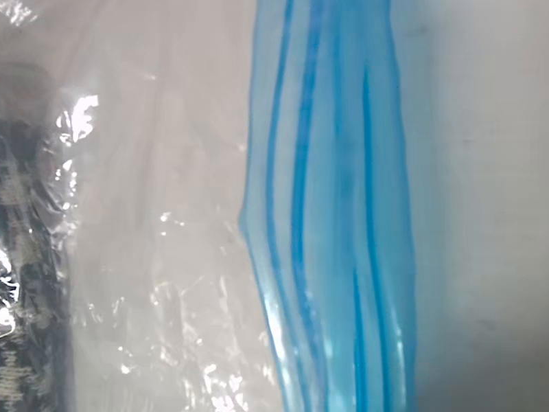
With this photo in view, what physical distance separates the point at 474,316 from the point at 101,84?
12.0cm

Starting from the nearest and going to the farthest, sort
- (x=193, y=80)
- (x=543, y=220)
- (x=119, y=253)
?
(x=543, y=220) < (x=193, y=80) < (x=119, y=253)

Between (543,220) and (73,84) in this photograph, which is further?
(73,84)

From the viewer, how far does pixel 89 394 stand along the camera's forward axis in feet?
0.537

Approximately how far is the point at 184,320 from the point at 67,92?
0.082 m

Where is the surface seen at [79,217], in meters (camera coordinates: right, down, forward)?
(-0.063, 0.004, 0.158)

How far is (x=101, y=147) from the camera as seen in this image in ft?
0.481

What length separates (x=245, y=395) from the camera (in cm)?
11.7

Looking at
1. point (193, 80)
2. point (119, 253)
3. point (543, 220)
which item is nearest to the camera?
point (543, 220)

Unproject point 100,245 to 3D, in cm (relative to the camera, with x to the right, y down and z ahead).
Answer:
(-5.3, 1.2, 15.0)

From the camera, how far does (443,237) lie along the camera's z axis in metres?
0.087

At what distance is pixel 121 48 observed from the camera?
138mm

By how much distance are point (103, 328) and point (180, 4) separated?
9.6 centimetres

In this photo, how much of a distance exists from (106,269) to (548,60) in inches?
5.10

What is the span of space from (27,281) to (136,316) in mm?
62

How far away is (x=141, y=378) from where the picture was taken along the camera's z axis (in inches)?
5.60

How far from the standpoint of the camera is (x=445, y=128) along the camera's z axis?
0.084 m

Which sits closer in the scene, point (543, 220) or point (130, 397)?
point (543, 220)

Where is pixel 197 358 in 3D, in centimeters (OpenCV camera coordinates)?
(-2.0, 3.9, 12.5)

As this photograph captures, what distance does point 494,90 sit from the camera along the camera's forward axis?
79 mm

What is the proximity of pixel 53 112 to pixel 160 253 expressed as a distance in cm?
7.0

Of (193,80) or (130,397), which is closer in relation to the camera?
(193,80)

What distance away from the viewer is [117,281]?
146mm
